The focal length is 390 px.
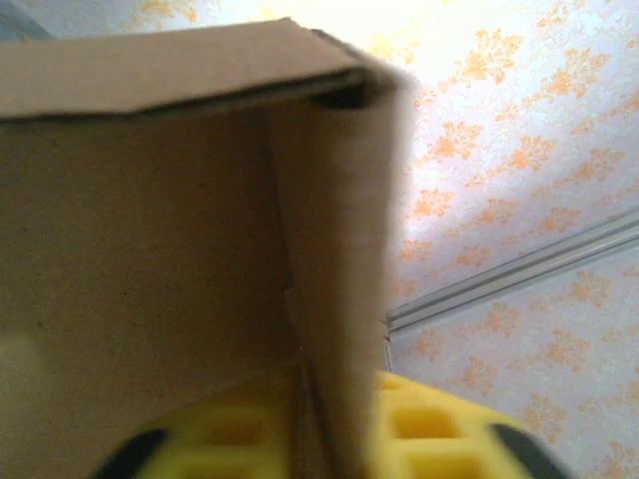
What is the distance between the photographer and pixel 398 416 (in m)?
0.070

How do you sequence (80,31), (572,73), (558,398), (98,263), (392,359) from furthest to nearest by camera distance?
(392,359)
(558,398)
(572,73)
(80,31)
(98,263)

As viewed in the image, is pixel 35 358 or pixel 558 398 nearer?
pixel 35 358

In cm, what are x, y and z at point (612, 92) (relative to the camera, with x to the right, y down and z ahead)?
(29.7, -14.8, 39.7)

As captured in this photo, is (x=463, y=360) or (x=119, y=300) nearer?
(x=119, y=300)

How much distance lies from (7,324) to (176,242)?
52 mm

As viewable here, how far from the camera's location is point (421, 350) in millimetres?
643

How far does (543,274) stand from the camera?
0.573 metres

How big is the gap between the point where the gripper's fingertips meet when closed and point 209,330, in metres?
0.043

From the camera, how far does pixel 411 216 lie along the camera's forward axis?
515mm

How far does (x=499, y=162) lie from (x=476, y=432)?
17.76 inches

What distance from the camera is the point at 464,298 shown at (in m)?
0.624

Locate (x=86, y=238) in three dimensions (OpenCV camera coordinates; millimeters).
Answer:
(-62, 0, 101)

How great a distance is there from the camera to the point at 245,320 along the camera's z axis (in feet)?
0.385

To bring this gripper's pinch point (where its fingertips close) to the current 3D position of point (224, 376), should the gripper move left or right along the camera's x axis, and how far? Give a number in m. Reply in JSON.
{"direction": "left", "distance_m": 0.032}

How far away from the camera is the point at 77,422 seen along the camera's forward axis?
12.4cm

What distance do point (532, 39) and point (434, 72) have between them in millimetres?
89

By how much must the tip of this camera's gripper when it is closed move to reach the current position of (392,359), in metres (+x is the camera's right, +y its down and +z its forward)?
(0.115, 0.170, 0.553)

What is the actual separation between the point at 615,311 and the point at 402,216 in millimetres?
304

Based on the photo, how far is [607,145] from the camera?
448mm

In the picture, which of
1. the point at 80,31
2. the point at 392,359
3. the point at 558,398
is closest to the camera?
the point at 80,31

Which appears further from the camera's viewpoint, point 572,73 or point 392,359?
point 392,359

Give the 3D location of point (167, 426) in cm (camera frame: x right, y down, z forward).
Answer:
(-2.6, 3.2, 6.5)

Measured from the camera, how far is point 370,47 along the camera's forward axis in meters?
0.345

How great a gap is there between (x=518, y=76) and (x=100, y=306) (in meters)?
0.407

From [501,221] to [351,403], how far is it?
20.84 inches

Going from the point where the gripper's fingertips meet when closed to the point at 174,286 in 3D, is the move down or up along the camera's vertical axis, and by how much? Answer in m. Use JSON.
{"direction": "up", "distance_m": 0.021}
